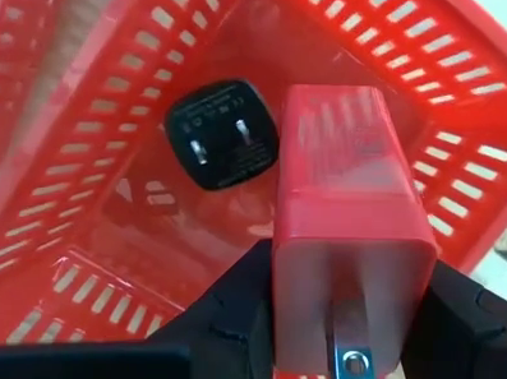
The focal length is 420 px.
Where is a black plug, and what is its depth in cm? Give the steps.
Position in the image: (222, 142)
Edge pixels: (199, 88), (245, 180)
Apparent size = √((245 - 199)² + (180 - 88)²) = 103 px
Physical size ≈ 3.1 cm
Depth = focal length × physical size / apparent size = 420 × 3.1 / 103 = 12.6 cm
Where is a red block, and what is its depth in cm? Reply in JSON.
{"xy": [346, 208], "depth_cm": 6.9}
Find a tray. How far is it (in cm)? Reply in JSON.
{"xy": [494, 81], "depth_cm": 11.2}
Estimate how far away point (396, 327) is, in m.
0.08
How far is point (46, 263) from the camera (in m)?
0.14
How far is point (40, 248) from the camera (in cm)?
13.3
